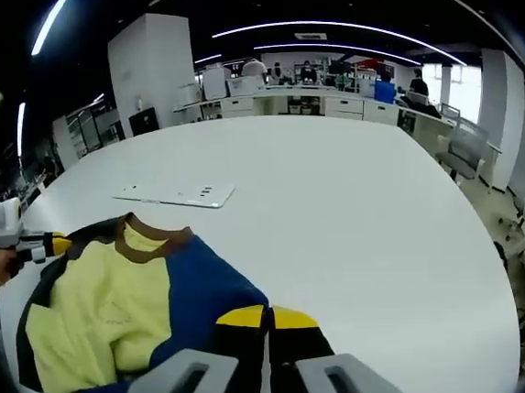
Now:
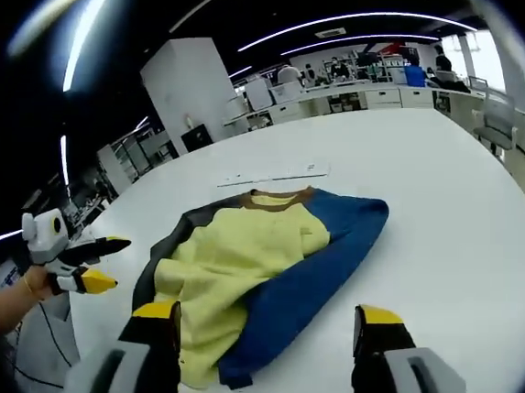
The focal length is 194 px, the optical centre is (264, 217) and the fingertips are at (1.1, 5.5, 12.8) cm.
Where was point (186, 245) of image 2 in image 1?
[59, 282]
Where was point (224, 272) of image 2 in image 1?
[60, 356]
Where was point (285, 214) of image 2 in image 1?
[142, 272]
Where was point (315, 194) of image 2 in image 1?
[188, 245]
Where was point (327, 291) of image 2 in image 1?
out of view
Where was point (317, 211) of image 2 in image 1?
[178, 278]
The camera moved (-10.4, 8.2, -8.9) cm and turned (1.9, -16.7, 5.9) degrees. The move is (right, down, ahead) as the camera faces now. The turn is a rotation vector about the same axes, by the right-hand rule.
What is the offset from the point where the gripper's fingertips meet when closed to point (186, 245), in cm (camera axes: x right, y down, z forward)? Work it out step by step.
Same point in image 1: (59, 282)
Lens distortion: too large to triangulate
Estimated depth ~ 32.7 cm
Right of the camera ~ -14.0 cm
Down from the camera ~ 5.1 cm
Offset = (right, down, depth) - fingertips = (-14.0, 5.1, 32.7) - (1.1, 5.5, 12.8) = (-15.1, -0.4, 19.9) cm
Would the fingertips close on that exact spot? no
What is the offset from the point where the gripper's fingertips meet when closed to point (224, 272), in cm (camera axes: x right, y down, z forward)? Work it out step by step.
Same point in image 1: (60, 356)
Lens distortion: too large to triangulate
Estimated depth ~ 19.1 cm
Right of the camera ~ -4.2 cm
Down from the camera ~ 5.7 cm
Offset = (right, down, depth) - fingertips = (-4.2, 5.7, 19.1) - (1.1, 5.5, 12.8) = (-5.3, 0.2, 6.3) cm
Would the fingertips close on that exact spot? no
